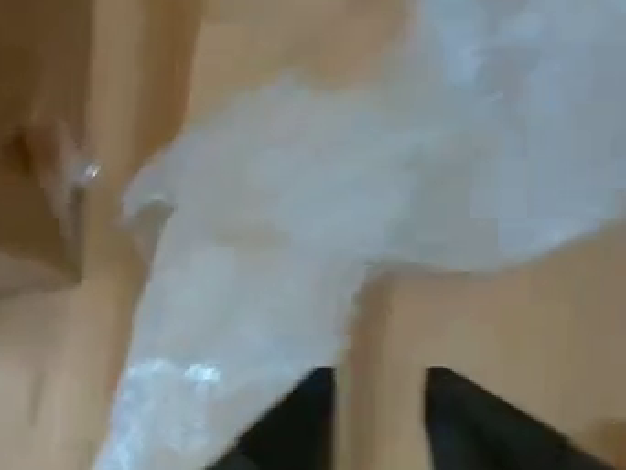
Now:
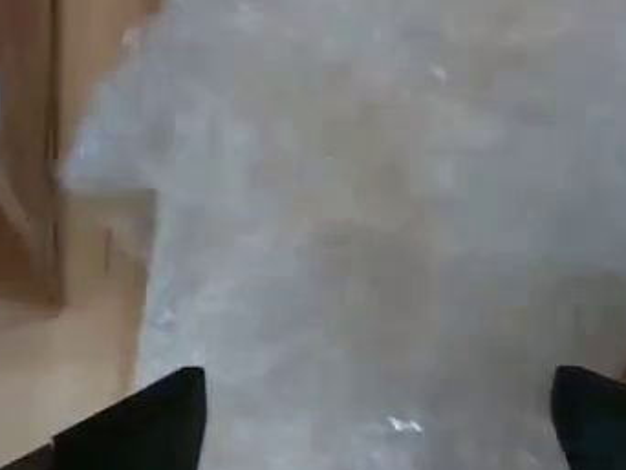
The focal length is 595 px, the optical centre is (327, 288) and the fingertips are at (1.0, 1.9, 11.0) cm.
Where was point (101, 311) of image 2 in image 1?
[104, 282]
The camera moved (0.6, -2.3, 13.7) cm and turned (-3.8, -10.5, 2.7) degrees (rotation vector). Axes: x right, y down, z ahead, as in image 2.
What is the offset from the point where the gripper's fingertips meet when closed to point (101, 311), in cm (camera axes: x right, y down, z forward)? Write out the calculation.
Same point in image 1: (104, 282)
Lens distortion: small
Without the rotation = (104, 282) rotated by (3.8, 10.5, -2.7) degrees = (220, 251)
Parallax in x = 220 - 101 = 119 px
Pixels from centre = 220 - 327 = -107 px
Depth = (focal length * move right - pixels from centre * move ahead) / parallax = (595 * 0.6 - (-107) * 13.7) / 119 = (357 - (-1465.9)) / 119 = 1822.9 / 119 = 15.3 cm
Right of the camera = (x - centre x) * depth / focal length = (101 - 327) * 15.3 / 595 = -5.8 cm
Down from the camera = (y - centre y) * depth / focal length = (311 - 288) * 15.3 / 595 = 0.6 cm
From the fingertips = (right, down, depth) - fingertips = (-5.8, 0.6, 15.3) - (1.0, 1.9, 11.0) = (-6.8, -1.3, 4.3) cm
Between the fingers? no
